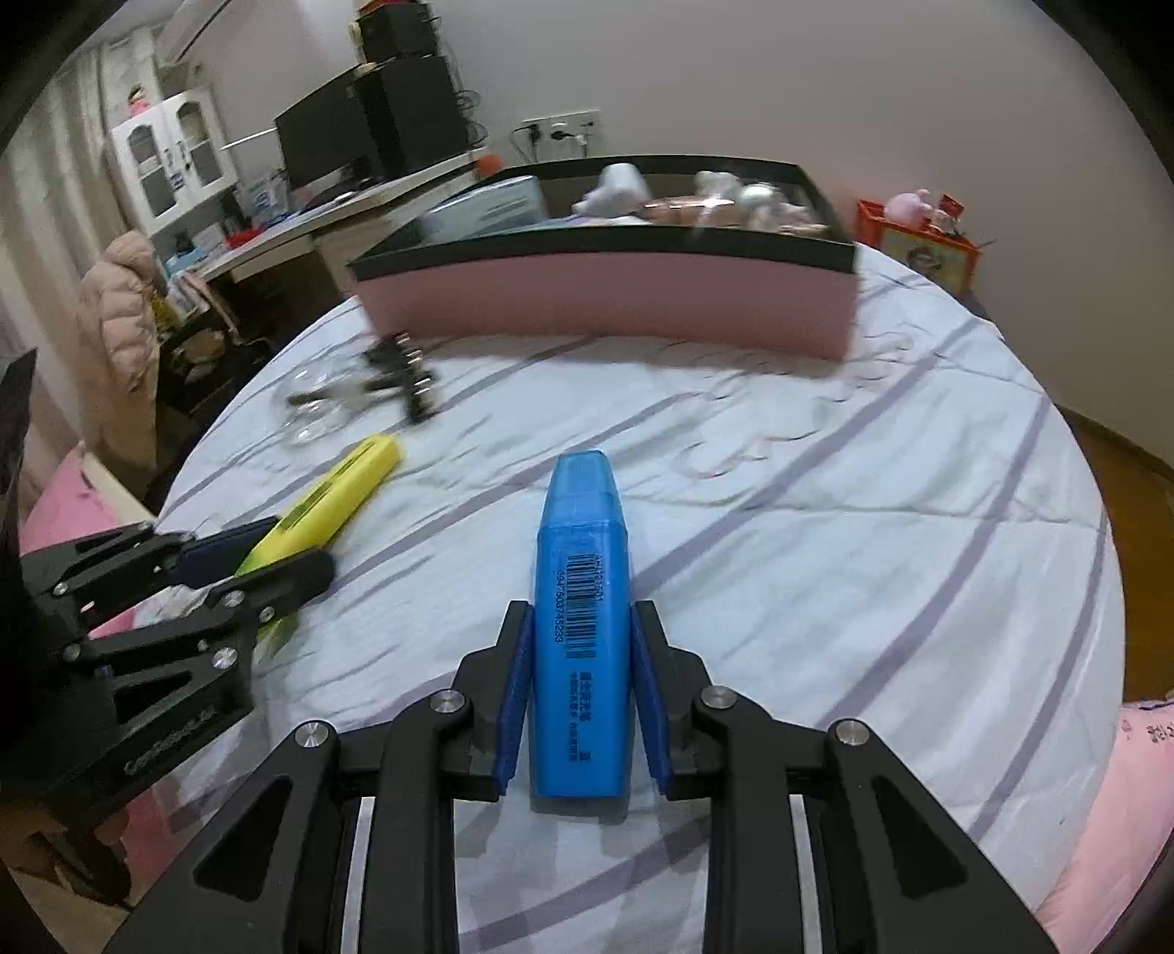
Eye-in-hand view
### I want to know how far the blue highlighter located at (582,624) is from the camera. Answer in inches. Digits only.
4.2

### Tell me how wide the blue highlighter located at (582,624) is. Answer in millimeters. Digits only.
23

